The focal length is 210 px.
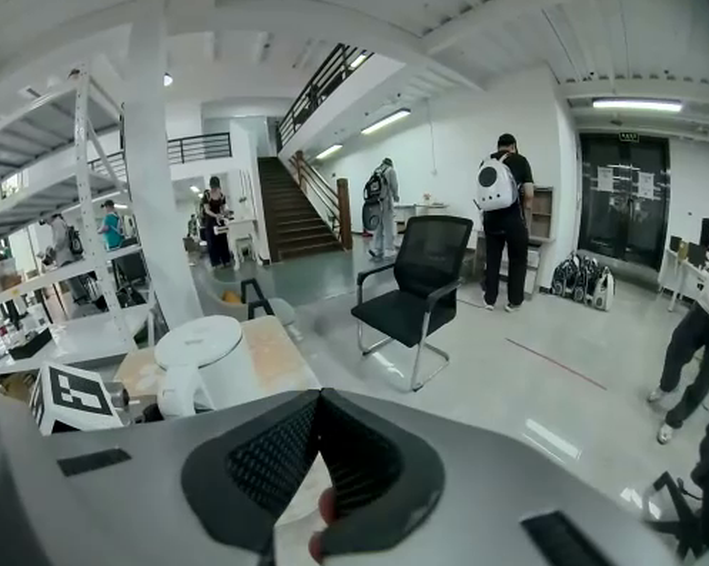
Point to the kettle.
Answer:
[204, 361]

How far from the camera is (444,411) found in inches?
43.11

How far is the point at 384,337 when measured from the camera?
176.5 cm

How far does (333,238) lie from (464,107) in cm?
297.4

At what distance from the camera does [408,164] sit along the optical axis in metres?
3.643

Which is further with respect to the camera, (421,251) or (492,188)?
(492,188)

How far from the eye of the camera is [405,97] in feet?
9.428

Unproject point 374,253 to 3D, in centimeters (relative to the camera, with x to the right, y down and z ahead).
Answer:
(31.2, -46.0, 333.3)

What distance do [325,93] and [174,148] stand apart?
405.2cm

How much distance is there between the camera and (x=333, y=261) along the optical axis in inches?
123.87

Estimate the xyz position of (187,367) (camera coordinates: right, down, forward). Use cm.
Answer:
(-19.1, 10.0, 19.6)

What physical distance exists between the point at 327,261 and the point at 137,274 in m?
2.426

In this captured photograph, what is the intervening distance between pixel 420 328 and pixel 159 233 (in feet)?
5.211

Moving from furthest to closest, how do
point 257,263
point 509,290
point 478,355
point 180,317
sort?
point 257,263, point 509,290, point 478,355, point 180,317

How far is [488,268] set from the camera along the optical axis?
2041 mm

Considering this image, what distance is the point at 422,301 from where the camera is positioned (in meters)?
1.399

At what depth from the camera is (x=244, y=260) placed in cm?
343.7

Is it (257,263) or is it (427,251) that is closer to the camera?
(427,251)
